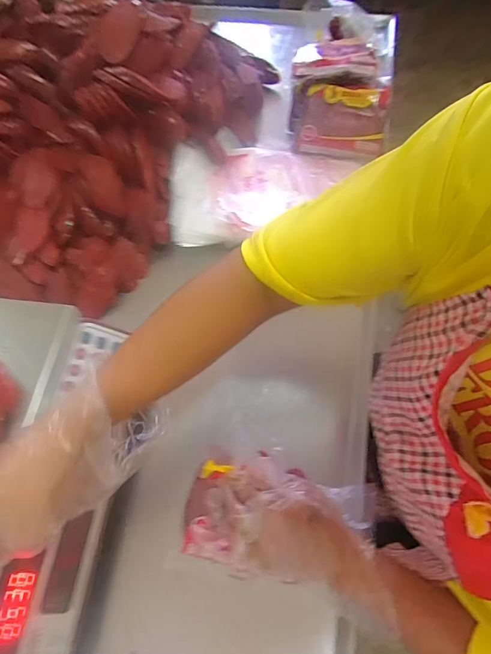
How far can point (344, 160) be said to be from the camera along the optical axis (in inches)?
23.78

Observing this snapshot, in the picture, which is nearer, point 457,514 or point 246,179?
point 457,514

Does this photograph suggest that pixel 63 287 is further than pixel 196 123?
No

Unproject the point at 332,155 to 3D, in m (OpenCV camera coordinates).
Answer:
(0.138, -0.272, 0.604)

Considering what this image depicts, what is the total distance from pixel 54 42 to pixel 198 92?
213 mm

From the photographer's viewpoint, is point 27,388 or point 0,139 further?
point 0,139

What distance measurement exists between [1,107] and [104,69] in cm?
15.3

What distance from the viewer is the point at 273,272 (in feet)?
0.95

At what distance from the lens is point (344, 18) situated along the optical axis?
2.399 feet

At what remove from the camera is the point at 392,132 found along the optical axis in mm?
594

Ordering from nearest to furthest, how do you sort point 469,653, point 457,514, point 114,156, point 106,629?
point 457,514 → point 469,653 → point 106,629 → point 114,156

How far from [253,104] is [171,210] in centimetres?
26.4

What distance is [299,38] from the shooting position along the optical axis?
77.3cm

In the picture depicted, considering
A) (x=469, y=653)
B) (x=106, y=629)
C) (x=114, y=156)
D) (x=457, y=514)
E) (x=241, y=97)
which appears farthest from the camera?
(x=241, y=97)

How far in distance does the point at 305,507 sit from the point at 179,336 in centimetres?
20.2

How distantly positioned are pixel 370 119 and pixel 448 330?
0.47m

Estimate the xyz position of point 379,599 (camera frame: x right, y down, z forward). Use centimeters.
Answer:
(11.5, 23.4, 32.8)

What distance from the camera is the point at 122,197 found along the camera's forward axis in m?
0.52

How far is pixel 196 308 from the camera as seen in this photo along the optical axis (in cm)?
29.4

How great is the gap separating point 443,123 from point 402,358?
16.0cm

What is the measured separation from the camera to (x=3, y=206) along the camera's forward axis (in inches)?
19.62

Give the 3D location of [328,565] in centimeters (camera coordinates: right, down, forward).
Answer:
(7.1, 20.5, 32.8)

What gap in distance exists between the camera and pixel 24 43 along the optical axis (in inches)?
20.78
